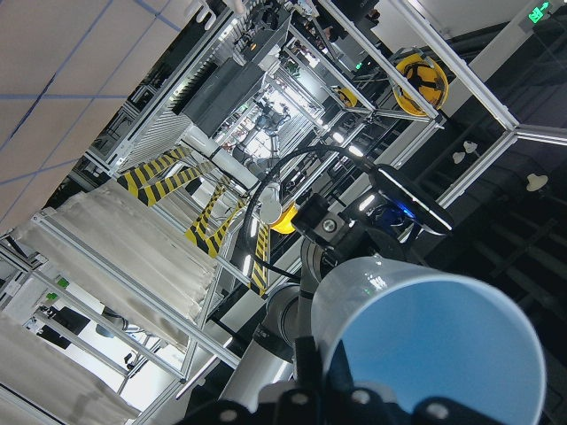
Estimate how far from the lens the surface at column 30, row 31 is.
[A] 57.0cm [B] 26.5cm [C] 262.7cm [D] 122.3cm
[A] 57.0cm
How far away from the viewer does the surface at column 58, row 378 sit?
[A] 210.8cm [B] 111.3cm
[A] 210.8cm
distance camera the surface at column 289, row 294
[A] 11.7cm [B] 123.7cm [C] 56.3cm [D] 25.6cm
[C] 56.3cm
does the surface at column 162, row 88 sit closer to the lens than the surface at column 368, row 296 does
[A] Yes [B] No
[B] No
is the surface at column 245, row 96 further away than 89cm from cam
[A] No [B] Yes
[B] Yes
the depth at the surface at column 319, row 248?
[A] 9.0cm [B] 33.0cm [C] 4.7cm [D] 17.2cm
[B] 33.0cm
